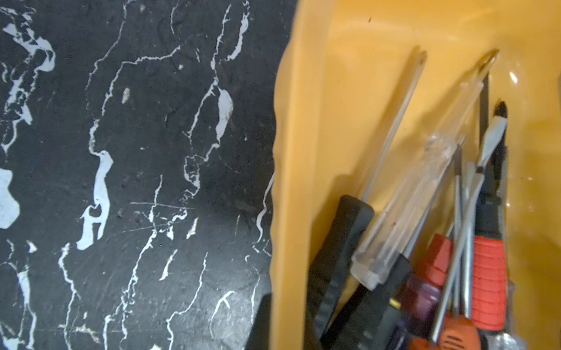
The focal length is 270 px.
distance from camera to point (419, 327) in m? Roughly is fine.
0.13 m

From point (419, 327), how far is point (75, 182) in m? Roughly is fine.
0.19 m

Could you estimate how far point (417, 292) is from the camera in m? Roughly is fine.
0.13 m

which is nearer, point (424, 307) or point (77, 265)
point (424, 307)

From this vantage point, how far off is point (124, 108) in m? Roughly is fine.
0.15 m

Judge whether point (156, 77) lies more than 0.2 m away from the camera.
nope

